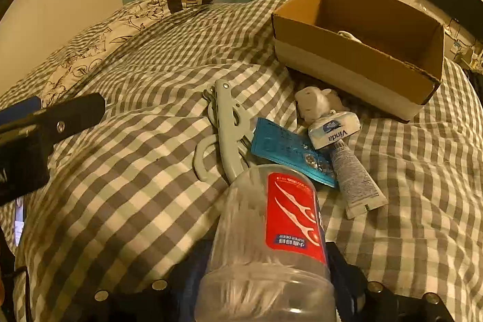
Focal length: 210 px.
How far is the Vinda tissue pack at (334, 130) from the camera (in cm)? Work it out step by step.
True size ≈ 2.6 cm
Edge pixels: (327, 115), (339, 140)
Size in the image = √((339 − 327)² + (140 − 115)²) = 28 px
Depth = focal length × true size / size in the image = 210 × 2.6 / 28 = 19.5 cm
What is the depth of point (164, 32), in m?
0.390
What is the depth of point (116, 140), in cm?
12.2
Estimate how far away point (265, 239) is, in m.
0.086
